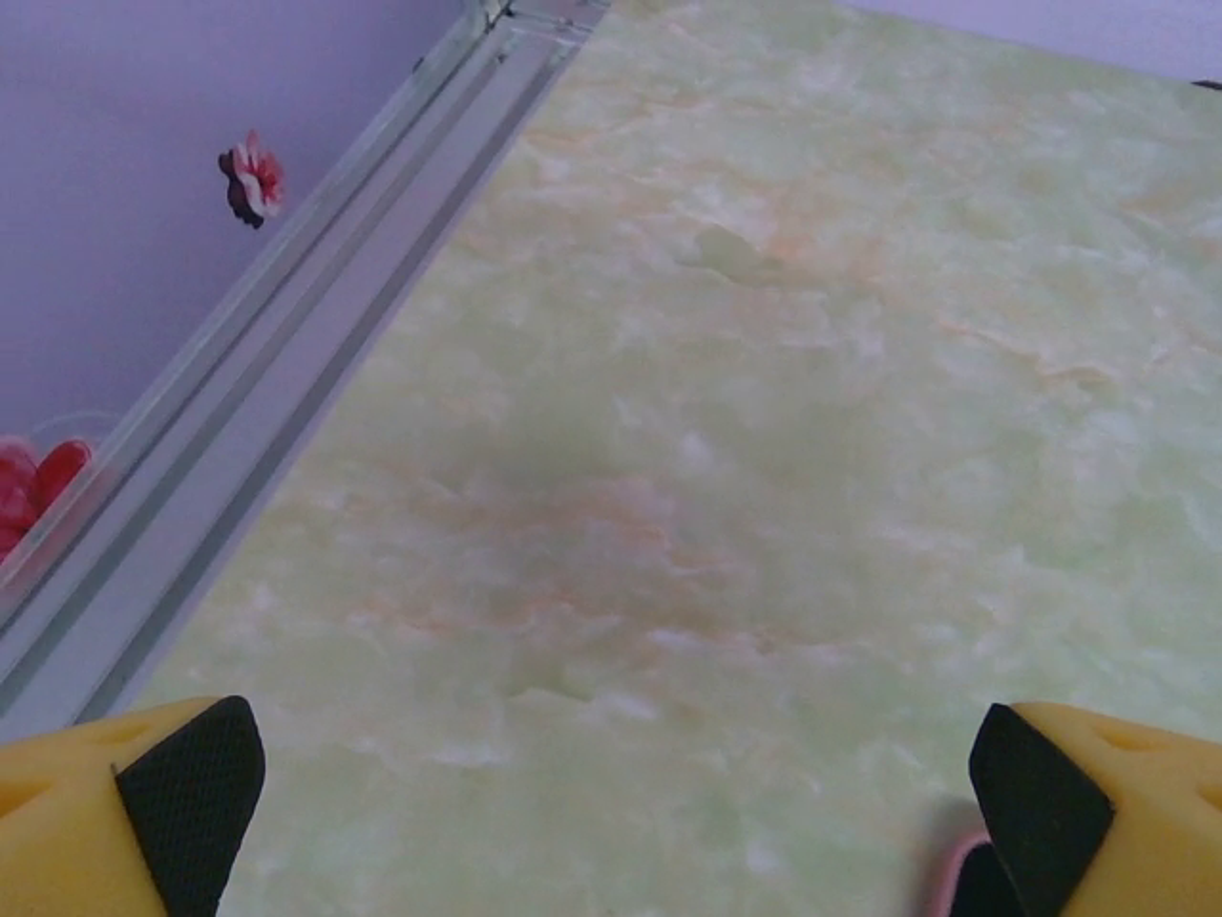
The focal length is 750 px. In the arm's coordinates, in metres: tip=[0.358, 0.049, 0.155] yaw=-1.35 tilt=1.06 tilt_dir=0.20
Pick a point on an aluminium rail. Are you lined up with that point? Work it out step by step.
Aluminium rail: pixel (289, 365)
Where the gripper would land, going straight down: (597, 815)
Gap right in the image ≈ -0.134 m
Gap up in the image ≈ 0.169 m
Image right, in the arm's axes = (cos(yaw), sin(yaw)) = (cos(-1.35), sin(-1.35)) = (0.219, -0.976)
Image up, in the arm's axes = (-sin(yaw), cos(yaw)) = (0.976, 0.219)
Move = gap right * image right + gap up * image up = -0.134 * (0.219, -0.976) + 0.169 * (0.976, 0.219) = (0.136, 0.168) m
Target = tip + move = (0.358, 0.049) + (0.136, 0.168) = (0.494, 0.217) m
Length of the move = sqrt(0.136^2 + 0.168^2) = 0.216 m
Lined up (within 0.02 m)? 0.216 >= 0.02, so no
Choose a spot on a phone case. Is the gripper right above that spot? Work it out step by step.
Phone case: pixel (953, 885)
Where the gripper would land, going straight down: (597, 815)
Gap right in the image ≈ 0.094 m
Gap up in the image ≈ -0.016 m
Image right, in the arm's axes = (cos(yaw), sin(yaw)) = (cos(-1.35), sin(-1.35)) = (0.219, -0.976)
Image up, in the arm's axes = (-sin(yaw), cos(yaw)) = (0.976, 0.219)
Move = gap right * image right + gap up * image up = 0.094 * (0.219, -0.976) + (-0.016) * (0.976, 0.219) = (0.005, -0.095) m
Target = tip + move = (0.358, 0.049) + (0.005, -0.095) = (0.363, -0.046) m
Length of the move = sqrt(0.005^2 + (-0.095)^2) = 0.095 m
Lined up (within 0.02 m)? 0.095 >= 0.02, so no
